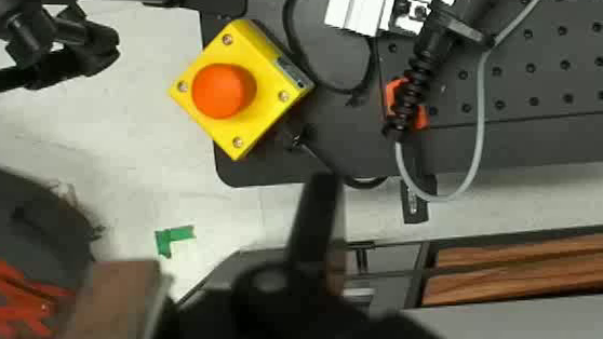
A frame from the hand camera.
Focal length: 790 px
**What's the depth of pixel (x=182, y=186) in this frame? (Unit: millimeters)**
1464 millimeters

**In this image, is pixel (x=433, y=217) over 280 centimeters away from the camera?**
no

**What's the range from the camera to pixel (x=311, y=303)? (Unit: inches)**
4.4 inches

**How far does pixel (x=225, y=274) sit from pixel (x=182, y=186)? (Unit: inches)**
7.3 inches

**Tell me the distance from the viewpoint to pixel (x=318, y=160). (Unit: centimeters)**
63.2 centimeters

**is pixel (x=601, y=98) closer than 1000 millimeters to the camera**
yes

